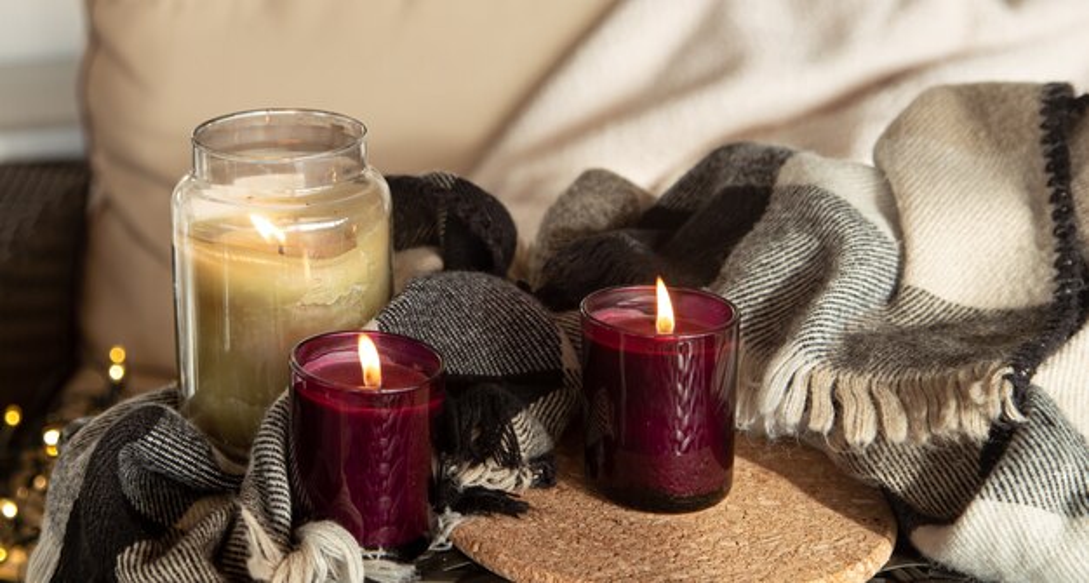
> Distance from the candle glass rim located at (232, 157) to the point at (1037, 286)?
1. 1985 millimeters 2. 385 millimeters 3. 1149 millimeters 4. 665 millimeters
2
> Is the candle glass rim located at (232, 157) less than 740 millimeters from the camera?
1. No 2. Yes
1
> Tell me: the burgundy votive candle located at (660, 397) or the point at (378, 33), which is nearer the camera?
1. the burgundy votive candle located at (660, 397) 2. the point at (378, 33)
1
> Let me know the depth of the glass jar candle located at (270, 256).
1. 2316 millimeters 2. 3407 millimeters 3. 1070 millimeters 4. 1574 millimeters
3
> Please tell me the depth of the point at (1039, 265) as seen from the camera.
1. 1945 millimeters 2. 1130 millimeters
2
